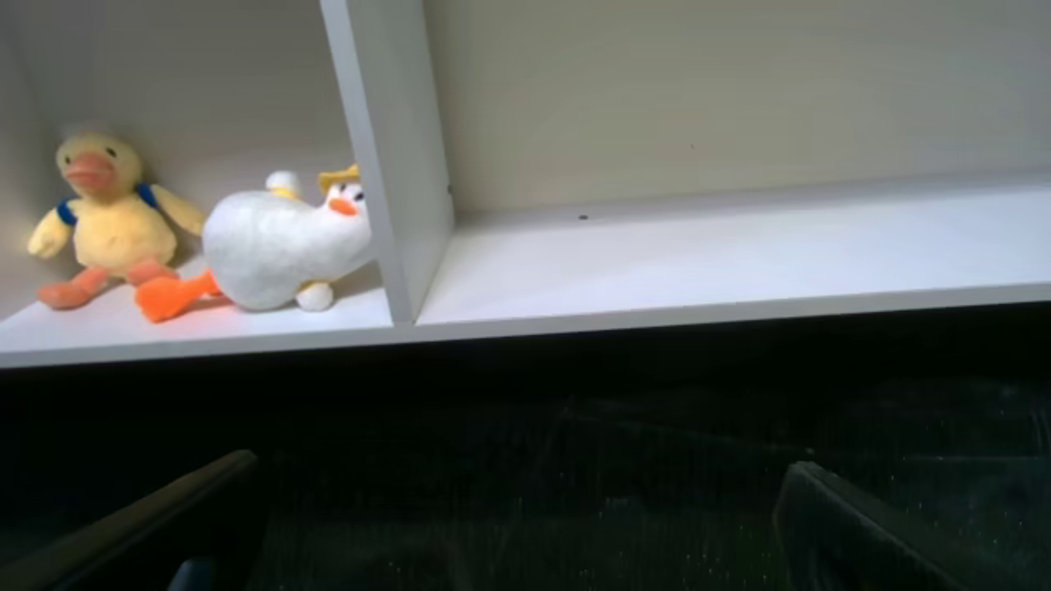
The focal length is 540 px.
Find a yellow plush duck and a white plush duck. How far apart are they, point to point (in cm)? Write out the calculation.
Yellow plush duck: pixel (110, 219), depth ≈ 40.1 cm
White plush duck: pixel (286, 245), depth ≈ 32.9 cm
Offset across the image ≈ 16.7 cm
Depth offset = 40.1 - 32.9 = 7.2 cm
Straight-line distance = √(offset across the image² + depth offset²) = √(16.7² + 7.2²) = 18.2 cm
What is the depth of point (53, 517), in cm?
33.5
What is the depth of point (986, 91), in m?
0.426
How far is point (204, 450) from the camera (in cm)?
37.6
